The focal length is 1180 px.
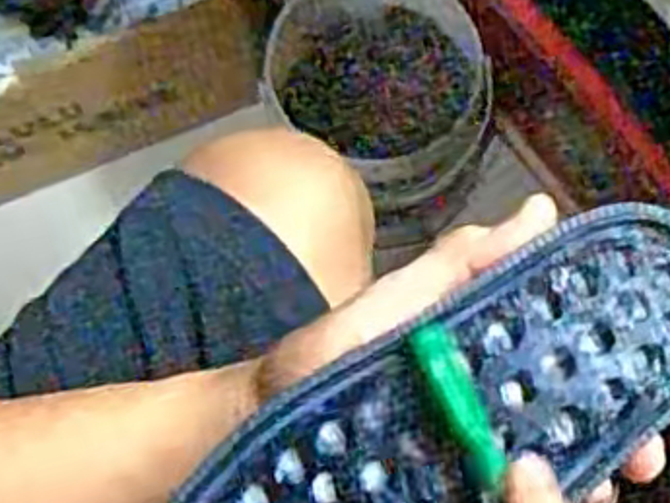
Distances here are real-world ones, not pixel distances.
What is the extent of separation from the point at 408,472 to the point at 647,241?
123mm

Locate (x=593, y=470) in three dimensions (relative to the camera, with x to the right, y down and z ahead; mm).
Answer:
(90, 76, 402)

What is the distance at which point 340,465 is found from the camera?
0.405 meters

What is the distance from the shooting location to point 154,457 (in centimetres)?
44.9

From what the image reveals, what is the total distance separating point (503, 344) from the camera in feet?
1.368

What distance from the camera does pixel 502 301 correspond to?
0.419 metres

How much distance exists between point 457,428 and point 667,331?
0.085 meters

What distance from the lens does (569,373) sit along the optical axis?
0.415 meters

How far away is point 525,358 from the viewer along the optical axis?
416 mm

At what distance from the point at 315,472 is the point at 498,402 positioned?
0.068 meters

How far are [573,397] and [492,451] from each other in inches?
1.43

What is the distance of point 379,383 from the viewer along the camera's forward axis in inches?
16.04

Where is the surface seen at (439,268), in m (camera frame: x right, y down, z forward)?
(0.039, 0.007, 0.431)

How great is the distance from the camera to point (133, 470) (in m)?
0.448

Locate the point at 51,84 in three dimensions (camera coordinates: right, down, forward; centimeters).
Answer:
(-23.2, -13.7, 101.3)

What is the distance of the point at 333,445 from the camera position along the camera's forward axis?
15.96 inches
